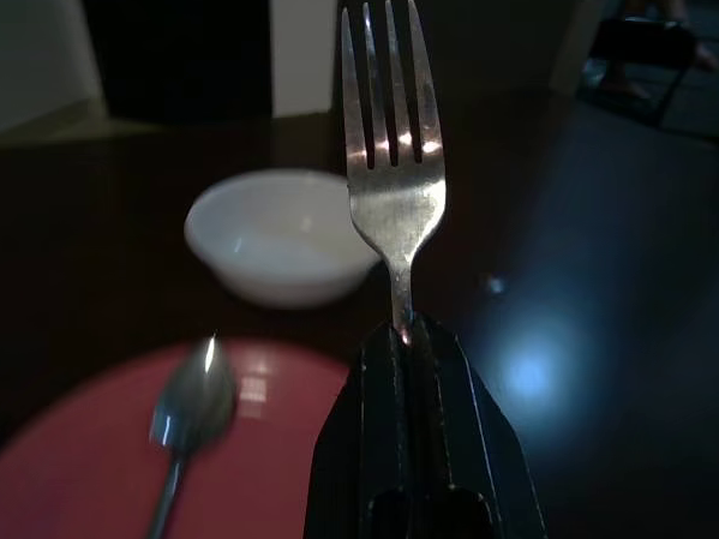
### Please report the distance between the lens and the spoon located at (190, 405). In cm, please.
23.2

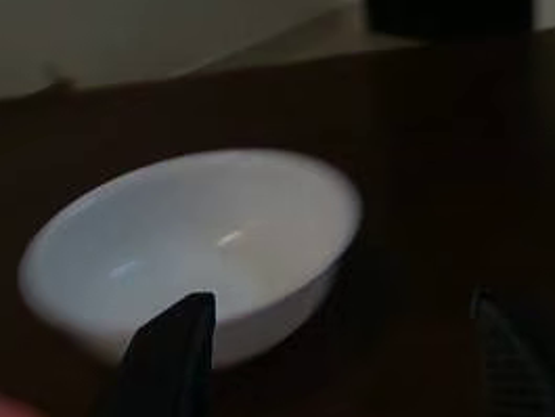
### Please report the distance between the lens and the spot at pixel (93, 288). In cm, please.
38.9

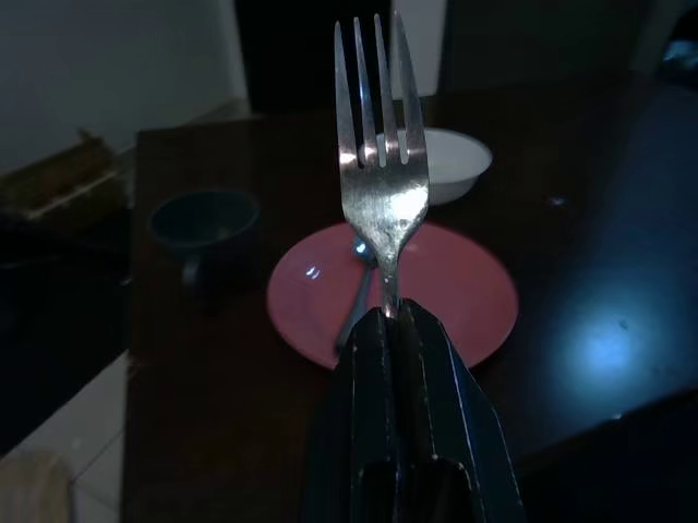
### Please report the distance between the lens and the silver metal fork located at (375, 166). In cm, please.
12.4

